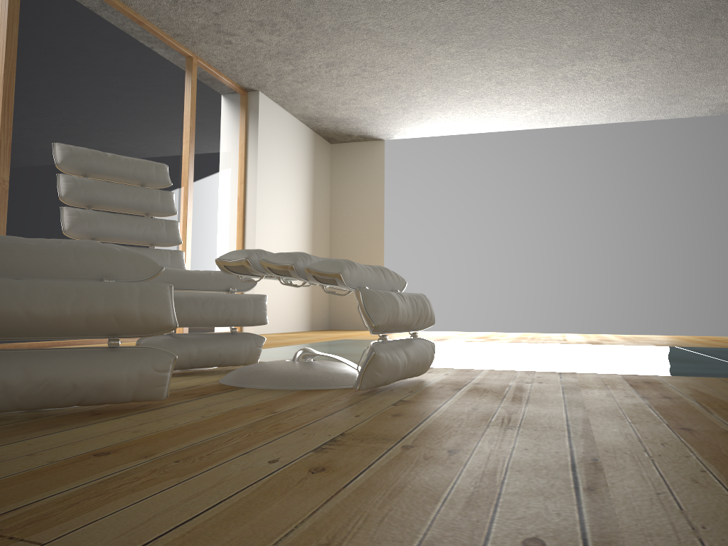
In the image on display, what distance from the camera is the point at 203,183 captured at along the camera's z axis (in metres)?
5.61

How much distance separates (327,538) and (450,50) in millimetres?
5179

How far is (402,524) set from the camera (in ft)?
2.29

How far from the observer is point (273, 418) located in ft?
4.52

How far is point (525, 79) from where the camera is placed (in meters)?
6.01

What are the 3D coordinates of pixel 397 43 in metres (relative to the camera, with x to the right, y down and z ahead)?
(0.27, -1.74, 5.23)

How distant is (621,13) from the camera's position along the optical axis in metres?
4.66

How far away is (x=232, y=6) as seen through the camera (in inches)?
181

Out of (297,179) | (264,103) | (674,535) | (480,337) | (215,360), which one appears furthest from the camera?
(297,179)

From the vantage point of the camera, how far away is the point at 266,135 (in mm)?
6521

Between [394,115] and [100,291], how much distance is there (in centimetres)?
601

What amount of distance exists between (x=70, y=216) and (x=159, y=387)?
1460mm

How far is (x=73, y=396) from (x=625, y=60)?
215 inches

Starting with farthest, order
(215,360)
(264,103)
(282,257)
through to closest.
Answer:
(264,103), (215,360), (282,257)

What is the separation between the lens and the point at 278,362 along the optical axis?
2.11 m

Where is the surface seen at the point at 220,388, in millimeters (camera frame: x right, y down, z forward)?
(-431, 404, 1896)

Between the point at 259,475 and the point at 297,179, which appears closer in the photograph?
the point at 259,475

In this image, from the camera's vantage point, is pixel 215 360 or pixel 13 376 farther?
pixel 215 360

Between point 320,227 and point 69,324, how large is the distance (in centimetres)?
657

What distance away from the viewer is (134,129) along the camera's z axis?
4.71 metres

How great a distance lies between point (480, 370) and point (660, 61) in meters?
4.25

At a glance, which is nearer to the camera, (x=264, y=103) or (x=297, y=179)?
(x=264, y=103)

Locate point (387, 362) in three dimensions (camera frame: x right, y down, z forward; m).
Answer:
(0.07, 0.31, 1.80)
